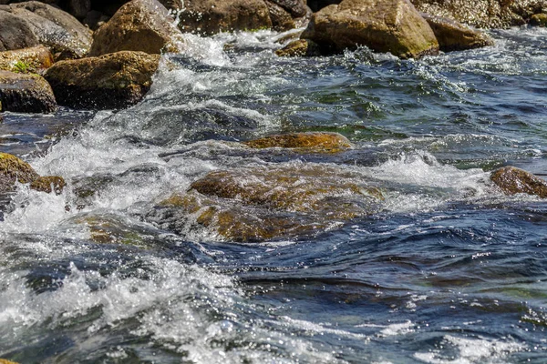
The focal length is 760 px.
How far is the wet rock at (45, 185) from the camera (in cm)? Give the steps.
Endpoints: (30, 183), (66, 184)
Physical size ≈ 30.8 cm
Size in the image = √((66 − 30)² + (184 − 183)²) = 36 px
Depth = focal length × physical size ÷ size in the image = 760 × 30.8 ÷ 36 = 650.2 cm
